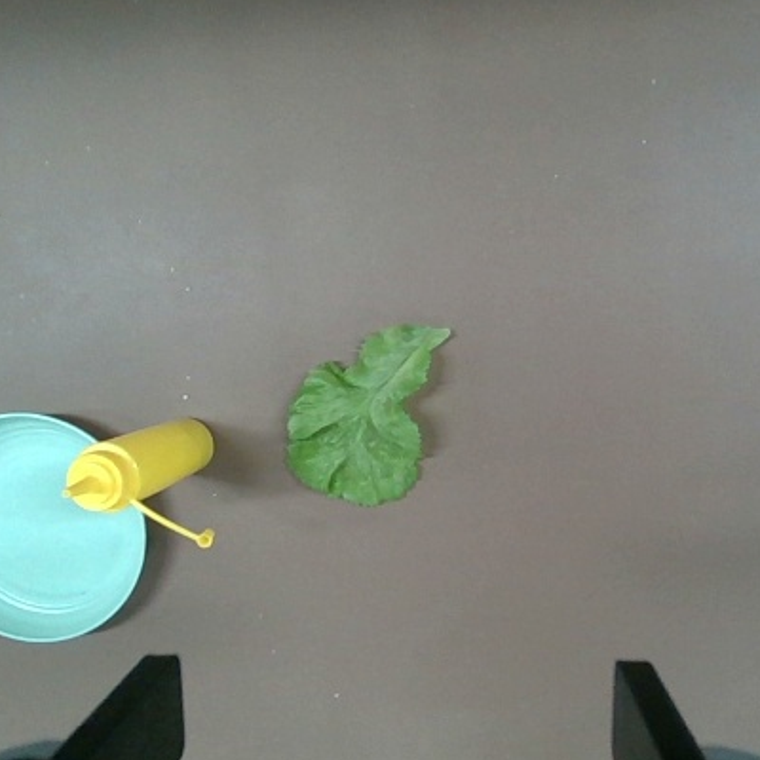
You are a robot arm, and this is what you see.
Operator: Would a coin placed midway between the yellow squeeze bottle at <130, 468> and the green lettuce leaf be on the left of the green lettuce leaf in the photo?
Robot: Yes.
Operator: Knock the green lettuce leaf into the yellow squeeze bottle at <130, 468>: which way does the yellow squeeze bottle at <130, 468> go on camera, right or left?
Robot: Left.
